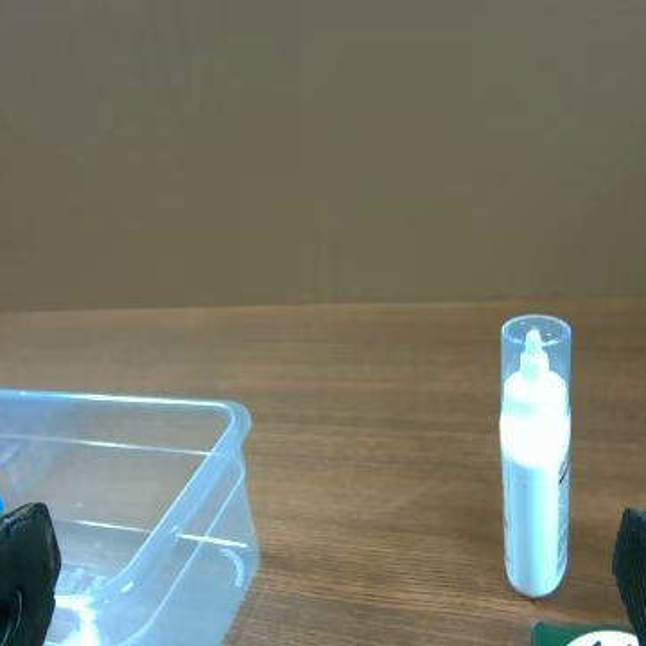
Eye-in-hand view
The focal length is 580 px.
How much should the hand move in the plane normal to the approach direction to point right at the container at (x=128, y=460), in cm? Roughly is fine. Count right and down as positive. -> (-13, +15)
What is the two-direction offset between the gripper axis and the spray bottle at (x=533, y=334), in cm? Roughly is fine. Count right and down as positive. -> (+8, +4)
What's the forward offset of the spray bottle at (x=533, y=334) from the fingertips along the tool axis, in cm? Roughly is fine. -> 15
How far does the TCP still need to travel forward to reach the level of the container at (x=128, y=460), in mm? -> 208
